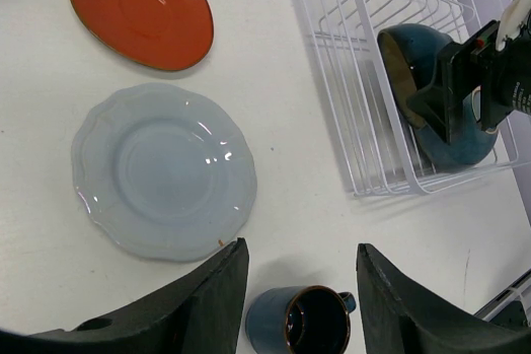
The way the orange-red plate at column 141, row 4 must go, vertically in the frame, to land at the pale blue-white plate at column 163, row 168 is down.
To align with the gripper, the orange-red plate at column 141, row 4 must be shifted in the image frame to the right.
